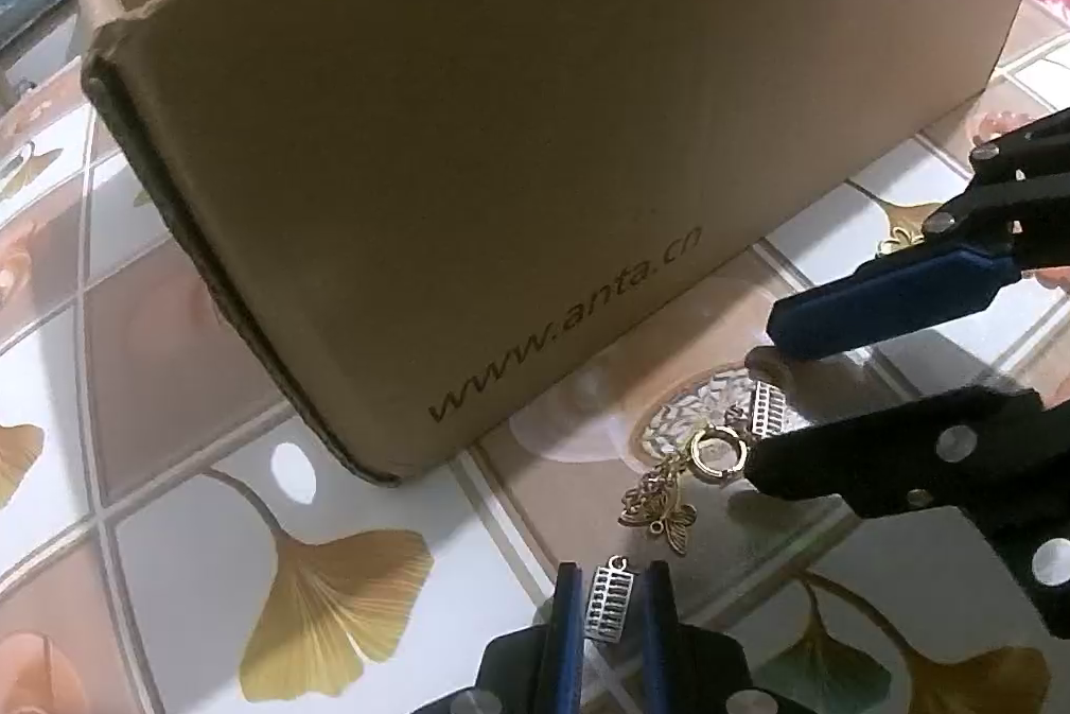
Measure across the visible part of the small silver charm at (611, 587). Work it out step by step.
Real size ≈ 1.8 cm
Edge pixels: (599, 642), (618, 556)
Apparent size = sqrt((618 - 599)^2 + (642 - 556)^2) = 88 px
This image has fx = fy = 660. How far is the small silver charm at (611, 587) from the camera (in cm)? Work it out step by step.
Depth = focal length * real size / apparent size = 660 * 1.8 / 88 = 13.5 cm
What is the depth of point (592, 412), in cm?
15.0
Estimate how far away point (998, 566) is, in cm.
13.1
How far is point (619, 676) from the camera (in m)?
0.121
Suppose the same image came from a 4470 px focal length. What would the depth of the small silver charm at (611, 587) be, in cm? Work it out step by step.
Depth = focal length * real size / apparent size = 4470 * 1.8 / 88 = 91.4 cm
